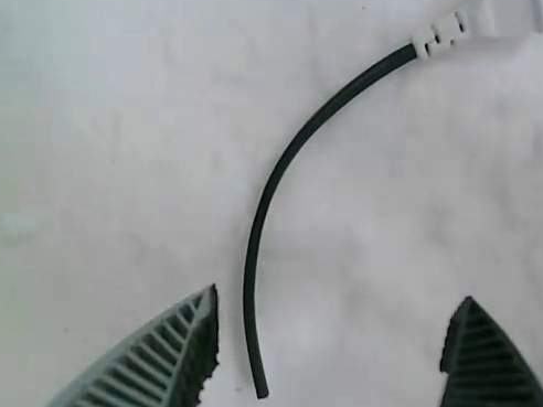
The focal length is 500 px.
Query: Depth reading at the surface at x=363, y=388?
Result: Approx. 15.1 centimeters
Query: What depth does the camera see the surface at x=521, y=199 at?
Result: Approx. 15.3 centimeters
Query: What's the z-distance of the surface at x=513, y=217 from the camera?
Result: Approx. 15.3 centimeters
